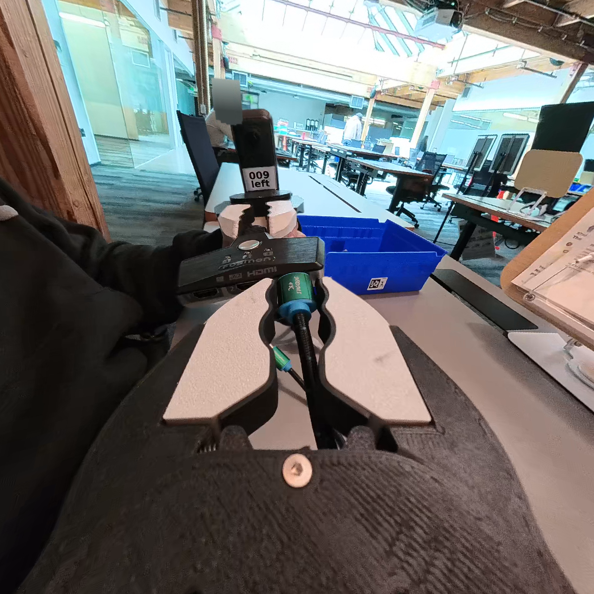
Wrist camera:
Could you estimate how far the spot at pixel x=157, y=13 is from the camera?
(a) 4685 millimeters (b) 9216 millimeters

a

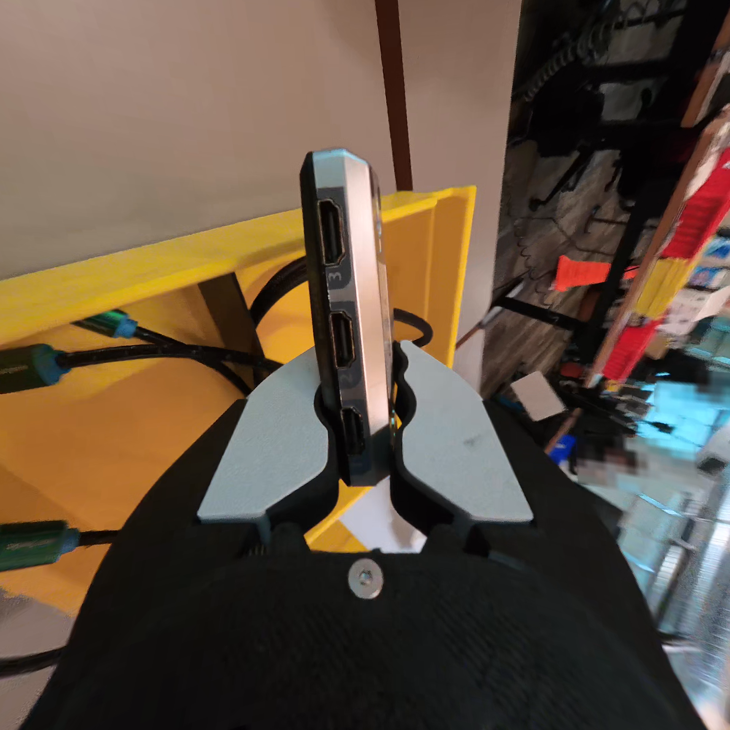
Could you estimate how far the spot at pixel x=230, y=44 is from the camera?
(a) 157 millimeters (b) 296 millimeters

a

